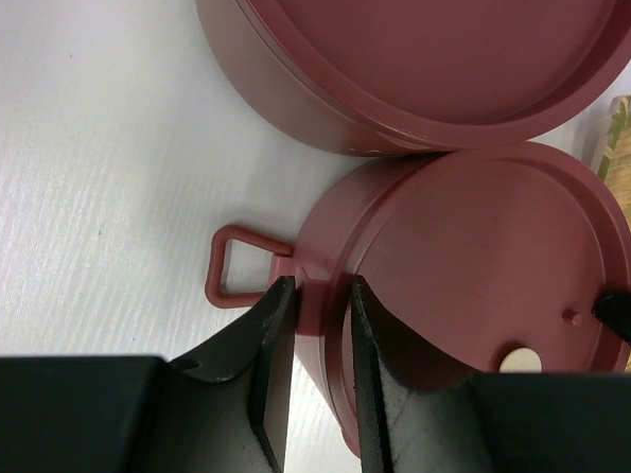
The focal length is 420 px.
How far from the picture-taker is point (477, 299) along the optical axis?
0.161 meters

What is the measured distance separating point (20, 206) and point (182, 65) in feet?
0.281

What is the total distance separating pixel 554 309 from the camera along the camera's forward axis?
17.1 centimetres

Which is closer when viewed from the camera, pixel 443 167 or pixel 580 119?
pixel 443 167

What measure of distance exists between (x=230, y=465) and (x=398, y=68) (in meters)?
0.103

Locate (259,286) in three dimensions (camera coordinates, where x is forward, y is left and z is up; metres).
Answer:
(0.193, 0.026, -0.023)

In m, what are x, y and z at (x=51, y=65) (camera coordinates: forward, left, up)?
(0.158, 0.102, 0.066)

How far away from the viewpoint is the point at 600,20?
13.0 centimetres

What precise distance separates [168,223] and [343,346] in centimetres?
9.2

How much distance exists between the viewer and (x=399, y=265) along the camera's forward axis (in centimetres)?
14.8

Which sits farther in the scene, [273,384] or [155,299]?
[155,299]

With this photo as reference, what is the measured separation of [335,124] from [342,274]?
0.048 m

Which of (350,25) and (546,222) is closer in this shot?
(350,25)

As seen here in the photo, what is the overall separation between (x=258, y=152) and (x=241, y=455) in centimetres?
13.8

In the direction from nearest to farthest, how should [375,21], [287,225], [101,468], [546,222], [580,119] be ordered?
[101,468]
[375,21]
[546,222]
[287,225]
[580,119]

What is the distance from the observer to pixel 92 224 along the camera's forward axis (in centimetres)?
17.0

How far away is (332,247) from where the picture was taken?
14.3 centimetres

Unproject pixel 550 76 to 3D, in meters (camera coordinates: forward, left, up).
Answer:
(0.128, -0.074, 0.050)

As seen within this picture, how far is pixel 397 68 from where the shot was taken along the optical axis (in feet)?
0.376

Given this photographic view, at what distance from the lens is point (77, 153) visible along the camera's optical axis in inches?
6.49

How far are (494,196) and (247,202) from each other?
102mm

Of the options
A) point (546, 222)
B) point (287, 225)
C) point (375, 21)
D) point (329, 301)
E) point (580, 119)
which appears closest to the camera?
point (375, 21)

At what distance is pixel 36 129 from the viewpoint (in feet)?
0.525
